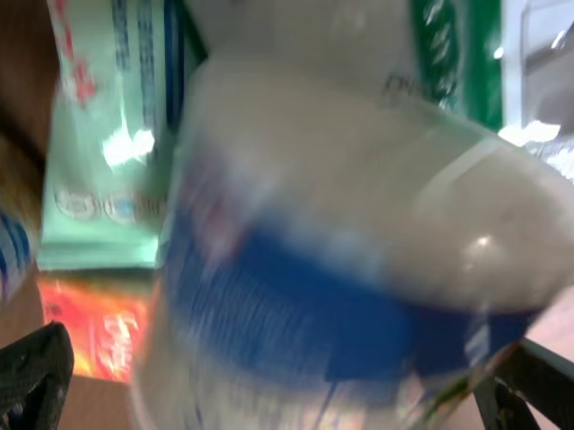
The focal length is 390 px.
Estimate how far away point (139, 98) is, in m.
0.106
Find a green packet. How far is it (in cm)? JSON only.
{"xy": [128, 51], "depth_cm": 9.9}
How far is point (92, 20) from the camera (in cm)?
9.5
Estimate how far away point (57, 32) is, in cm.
9.6
